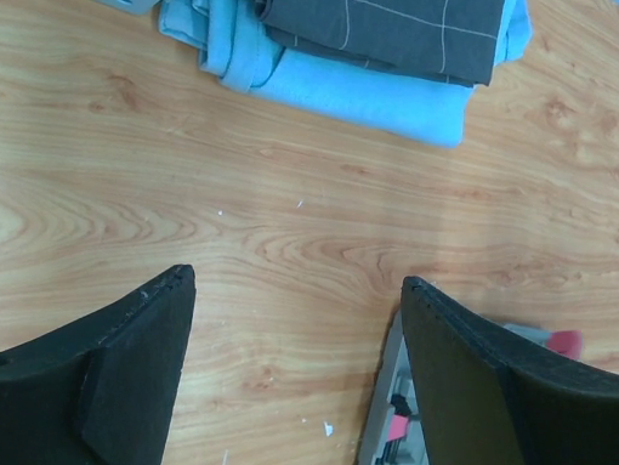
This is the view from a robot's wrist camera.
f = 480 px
pixel (539, 217) z distance from camera - 53.3 centimetres
pixel (166, 39) z distance from camera - 29.4 centimetres
pixel (138, 255) z distance from camera - 30.1 centimetres
pixel (233, 325) z distance from camera - 34.3 centimetres
pixel (146, 370) z distance from camera - 10.5 centimetres
pixel (176, 294) z distance from camera - 12.9 centimetres
